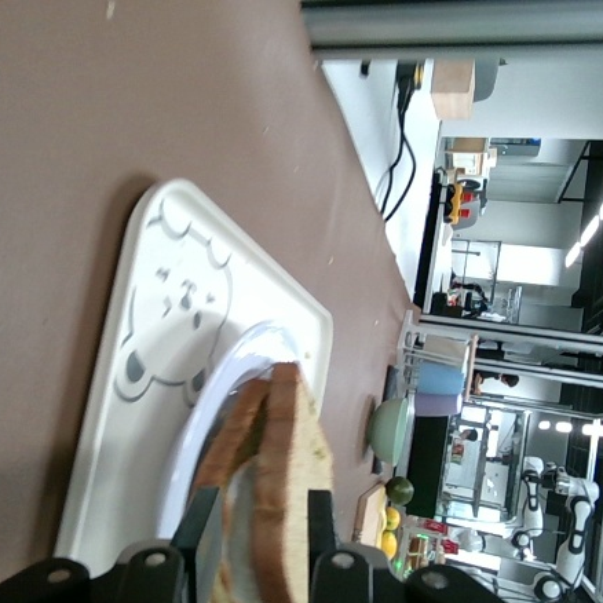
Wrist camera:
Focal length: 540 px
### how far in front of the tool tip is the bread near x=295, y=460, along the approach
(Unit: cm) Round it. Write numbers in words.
thirteen centimetres

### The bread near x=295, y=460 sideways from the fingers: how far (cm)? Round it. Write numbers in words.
right by one centimetre

